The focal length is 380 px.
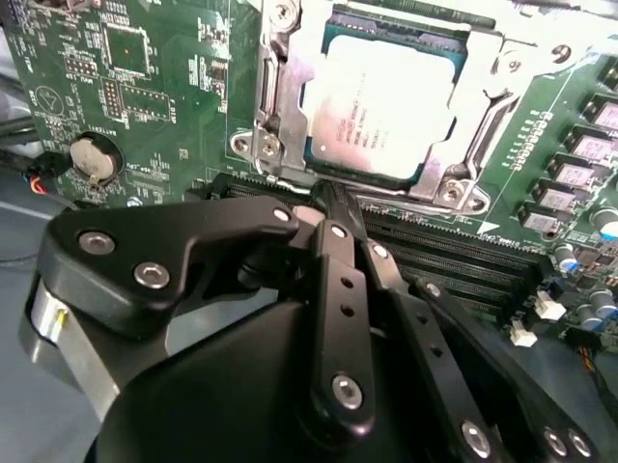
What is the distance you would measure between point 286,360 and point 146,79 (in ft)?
0.401

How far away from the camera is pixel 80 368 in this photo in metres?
0.069

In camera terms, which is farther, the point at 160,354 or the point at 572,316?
the point at 572,316

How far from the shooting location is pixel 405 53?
113 mm

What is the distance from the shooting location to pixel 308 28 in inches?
4.55

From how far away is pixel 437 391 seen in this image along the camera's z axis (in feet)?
0.244

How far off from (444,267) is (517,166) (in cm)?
5.3

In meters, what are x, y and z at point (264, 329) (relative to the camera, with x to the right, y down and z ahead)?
(-0.009, 0.021, 0.079)

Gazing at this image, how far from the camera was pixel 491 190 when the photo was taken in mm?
143

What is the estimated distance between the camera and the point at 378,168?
13.8 cm

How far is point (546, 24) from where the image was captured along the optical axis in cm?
10.6

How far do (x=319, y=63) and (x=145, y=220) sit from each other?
73 mm

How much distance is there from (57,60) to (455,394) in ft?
0.577

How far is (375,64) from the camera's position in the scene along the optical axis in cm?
11.6

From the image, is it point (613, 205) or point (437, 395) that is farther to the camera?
point (613, 205)

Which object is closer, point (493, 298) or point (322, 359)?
point (322, 359)

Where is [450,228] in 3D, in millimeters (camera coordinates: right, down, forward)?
(59, 0, 158)
